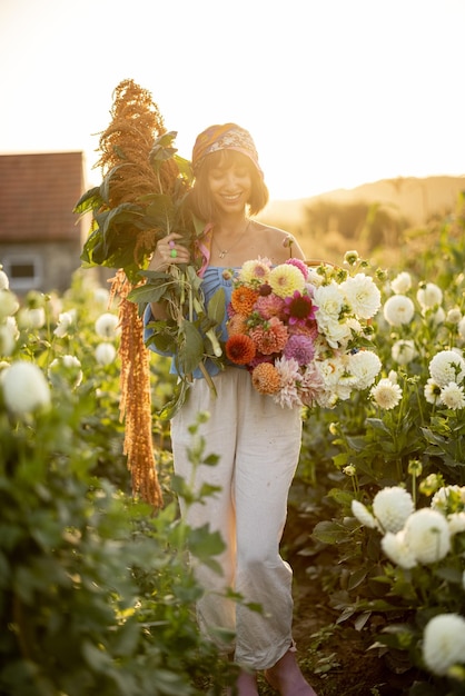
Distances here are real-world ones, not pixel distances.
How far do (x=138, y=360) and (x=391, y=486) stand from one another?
1.11 m

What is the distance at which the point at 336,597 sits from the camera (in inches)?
121

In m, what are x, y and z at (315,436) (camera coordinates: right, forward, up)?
(0.45, 4.50, -0.48)

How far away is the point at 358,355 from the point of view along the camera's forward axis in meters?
2.77

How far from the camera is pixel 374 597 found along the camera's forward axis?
2949mm

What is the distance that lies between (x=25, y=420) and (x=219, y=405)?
48.6 inches

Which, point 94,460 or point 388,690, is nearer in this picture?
point 94,460

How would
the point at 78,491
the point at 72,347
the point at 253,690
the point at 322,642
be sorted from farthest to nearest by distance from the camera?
the point at 72,347, the point at 322,642, the point at 253,690, the point at 78,491

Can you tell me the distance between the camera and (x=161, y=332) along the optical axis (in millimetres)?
2895

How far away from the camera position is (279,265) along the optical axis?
281 cm

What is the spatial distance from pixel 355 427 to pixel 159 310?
159cm

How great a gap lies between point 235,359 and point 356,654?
4.62 ft

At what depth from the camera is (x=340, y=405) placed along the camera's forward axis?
430 centimetres

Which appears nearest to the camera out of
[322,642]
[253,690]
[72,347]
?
[253,690]

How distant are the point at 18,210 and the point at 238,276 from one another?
1775 centimetres

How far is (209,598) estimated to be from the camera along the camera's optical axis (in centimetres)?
293

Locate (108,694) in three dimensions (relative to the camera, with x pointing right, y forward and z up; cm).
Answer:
(-23, 154, -64)

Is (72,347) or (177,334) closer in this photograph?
(177,334)

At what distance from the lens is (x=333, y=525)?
302 centimetres

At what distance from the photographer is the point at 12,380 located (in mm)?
1497

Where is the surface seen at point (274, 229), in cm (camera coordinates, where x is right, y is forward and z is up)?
(16, 310, 44)

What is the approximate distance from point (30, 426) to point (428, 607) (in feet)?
4.63
